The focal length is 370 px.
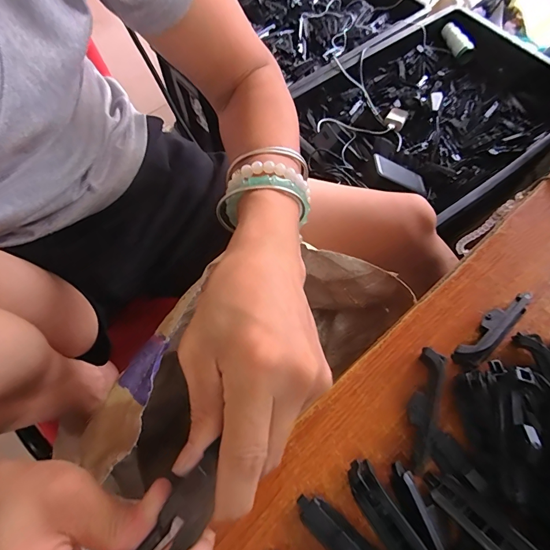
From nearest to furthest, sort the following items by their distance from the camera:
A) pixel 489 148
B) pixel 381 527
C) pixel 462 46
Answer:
pixel 381 527, pixel 489 148, pixel 462 46

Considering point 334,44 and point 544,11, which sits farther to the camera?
point 544,11

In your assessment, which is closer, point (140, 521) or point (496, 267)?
point (140, 521)

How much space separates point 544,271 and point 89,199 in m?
0.37

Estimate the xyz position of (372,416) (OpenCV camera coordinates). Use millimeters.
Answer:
(64, 92, 237)

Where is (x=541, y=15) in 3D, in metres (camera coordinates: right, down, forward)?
(0.819, -0.799, 1.124)

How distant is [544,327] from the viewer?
26.2cm

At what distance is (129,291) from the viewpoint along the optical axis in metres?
0.40

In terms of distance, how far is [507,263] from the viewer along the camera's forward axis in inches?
11.10

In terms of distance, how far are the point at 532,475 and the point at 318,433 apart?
0.12 metres

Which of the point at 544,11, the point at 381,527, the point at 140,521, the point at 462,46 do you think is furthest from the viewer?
the point at 544,11

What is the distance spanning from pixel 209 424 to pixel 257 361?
46 millimetres

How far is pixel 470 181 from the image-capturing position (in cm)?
72.2

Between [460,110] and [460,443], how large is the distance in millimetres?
829

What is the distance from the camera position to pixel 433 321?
26.6 centimetres

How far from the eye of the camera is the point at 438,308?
26.9 cm

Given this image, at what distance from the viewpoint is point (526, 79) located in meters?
0.83

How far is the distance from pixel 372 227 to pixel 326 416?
0.25m

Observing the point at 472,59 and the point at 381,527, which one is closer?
the point at 381,527

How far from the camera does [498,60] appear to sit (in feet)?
2.83

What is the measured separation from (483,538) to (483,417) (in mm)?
62

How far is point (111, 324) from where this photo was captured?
39.1cm

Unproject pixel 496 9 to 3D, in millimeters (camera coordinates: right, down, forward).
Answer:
(613, -734, 1010)
